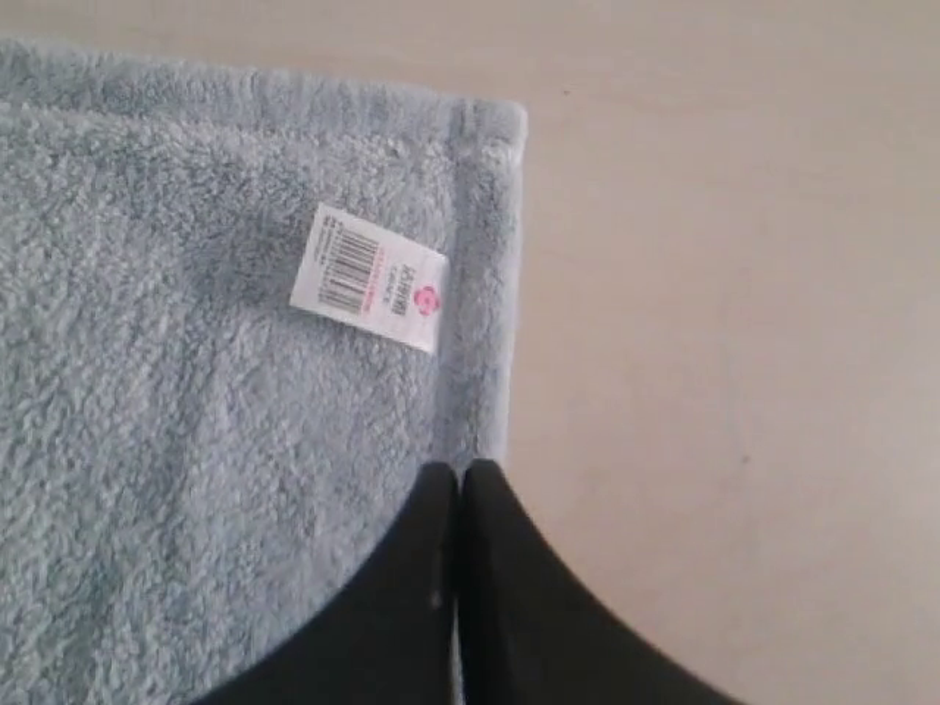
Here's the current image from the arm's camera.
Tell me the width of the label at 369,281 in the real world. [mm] 31
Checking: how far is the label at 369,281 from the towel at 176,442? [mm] 68
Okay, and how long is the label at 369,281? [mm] 43
